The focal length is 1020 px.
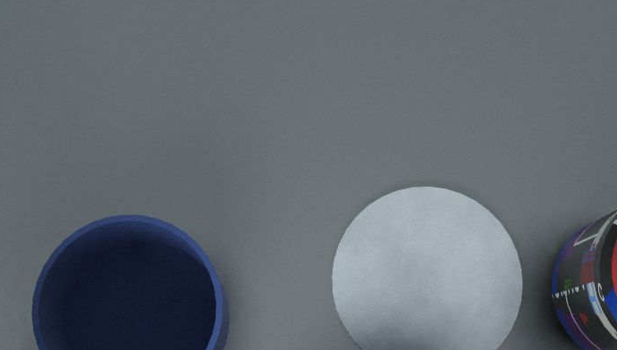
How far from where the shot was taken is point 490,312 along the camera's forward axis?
542 millimetres

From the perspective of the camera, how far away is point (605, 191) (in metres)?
0.562

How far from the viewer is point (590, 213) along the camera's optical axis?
22.00 inches

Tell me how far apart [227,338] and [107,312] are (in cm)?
6.5

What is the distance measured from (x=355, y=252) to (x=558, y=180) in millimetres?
120

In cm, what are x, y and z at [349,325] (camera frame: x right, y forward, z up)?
(2.2, 53.8, -8.0)

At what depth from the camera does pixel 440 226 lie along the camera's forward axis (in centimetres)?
55.0

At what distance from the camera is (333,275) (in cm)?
54.3

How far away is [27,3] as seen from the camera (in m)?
0.572

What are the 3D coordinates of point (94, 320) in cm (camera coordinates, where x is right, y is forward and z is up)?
(-11.3, 53.4, -7.7)

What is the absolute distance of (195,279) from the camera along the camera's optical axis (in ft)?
1.772

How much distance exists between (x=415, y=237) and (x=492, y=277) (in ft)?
0.152

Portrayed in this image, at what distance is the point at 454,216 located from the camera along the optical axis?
1.810ft

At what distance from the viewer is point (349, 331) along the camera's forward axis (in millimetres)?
537

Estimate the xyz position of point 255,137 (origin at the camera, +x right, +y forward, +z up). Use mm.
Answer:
(-29, 561, 21)
